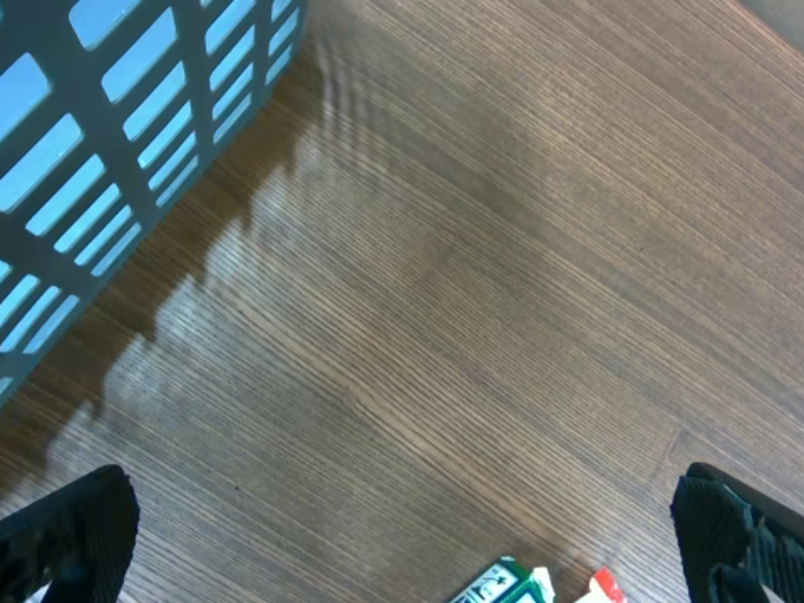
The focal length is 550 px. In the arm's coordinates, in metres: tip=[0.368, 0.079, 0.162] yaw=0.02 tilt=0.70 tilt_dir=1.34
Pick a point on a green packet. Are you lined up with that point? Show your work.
Green packet: at (510, 577)
Where the gripper would land, going straight down: (332, 450)
Error right in the picture ≈ 0.080 m
Error up in the picture ≈ -0.055 m
Picture right, in the arm's axes = (cos(yaw), sin(yaw)) = (cos(0.02), sin(0.02)) = (1.000, 0.020)
Picture up, in the arm's axes = (-sin(yaw), cos(yaw)) = (-0.020, 1.000)
Move = error right · picture right + error up · picture up = 0.080 · (1.000, 0.020) + (-0.055) · (-0.020, 1.000) = (0.081, -0.053) m
Target = tip + move = (0.368, 0.079) + (0.081, -0.053) = (0.449, 0.026) m
Distance to move = √(0.081² + (-0.053)²) = 0.097 m
Lined up (within 0.02 m)? 0.097 ≥ 0.02, so no
